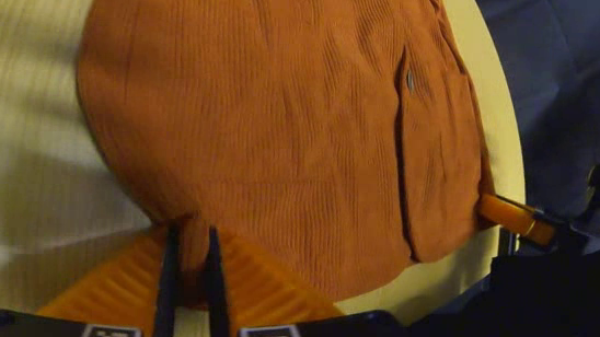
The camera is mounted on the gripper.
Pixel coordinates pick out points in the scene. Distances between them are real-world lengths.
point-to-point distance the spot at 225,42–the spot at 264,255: 12.6 centimeters.
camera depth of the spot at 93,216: 12.3 centimeters.
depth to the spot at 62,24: 11.7 centimeters.
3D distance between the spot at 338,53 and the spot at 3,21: 20.4 centimeters.
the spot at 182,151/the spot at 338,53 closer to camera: The spot at 182,151.
